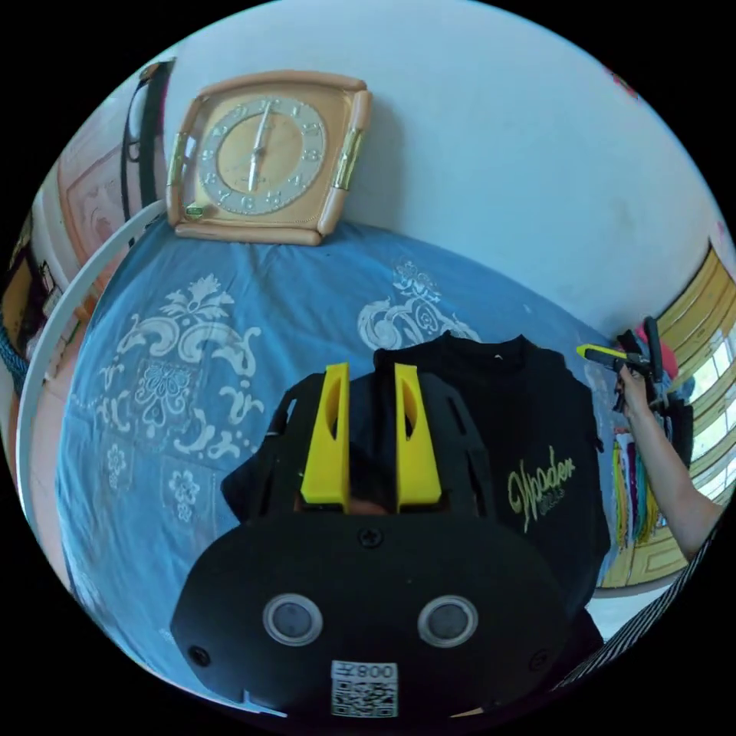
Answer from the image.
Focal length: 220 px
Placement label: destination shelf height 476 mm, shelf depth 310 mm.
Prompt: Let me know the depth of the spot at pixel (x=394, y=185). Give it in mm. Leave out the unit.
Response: 451

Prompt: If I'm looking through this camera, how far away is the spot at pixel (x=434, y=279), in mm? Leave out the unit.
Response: 504

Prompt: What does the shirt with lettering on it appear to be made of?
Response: It appears to be made of fabric.

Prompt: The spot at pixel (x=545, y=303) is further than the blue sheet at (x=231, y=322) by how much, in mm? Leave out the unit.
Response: 405

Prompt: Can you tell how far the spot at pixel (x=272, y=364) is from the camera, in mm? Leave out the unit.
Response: 298

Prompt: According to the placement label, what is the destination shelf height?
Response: The destination shelf height is 476 mm.

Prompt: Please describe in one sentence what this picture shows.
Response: A fisheye view shows a black gripper with yellow fingers above a patterned bed covering, with a dark shirt and a wall clock lying on it and a person's arm at the right.

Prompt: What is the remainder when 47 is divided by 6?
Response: The remainder is 5.

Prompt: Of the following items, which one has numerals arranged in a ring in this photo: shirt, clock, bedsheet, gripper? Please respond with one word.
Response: Clock

